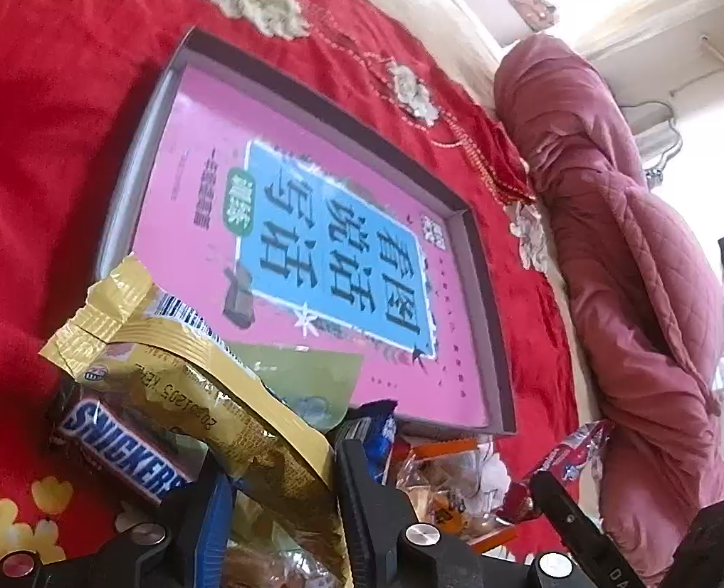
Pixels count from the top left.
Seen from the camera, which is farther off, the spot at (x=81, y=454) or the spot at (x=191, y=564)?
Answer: the spot at (x=81, y=454)
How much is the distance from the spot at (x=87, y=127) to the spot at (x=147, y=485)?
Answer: 0.174 metres
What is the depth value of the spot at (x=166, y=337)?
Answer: 0.090 metres
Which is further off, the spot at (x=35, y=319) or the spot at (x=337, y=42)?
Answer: the spot at (x=337, y=42)
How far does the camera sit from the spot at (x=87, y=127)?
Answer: 0.180 metres
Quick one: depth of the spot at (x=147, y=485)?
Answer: 0.134 metres
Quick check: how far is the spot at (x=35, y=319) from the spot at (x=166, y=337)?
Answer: 0.091 metres
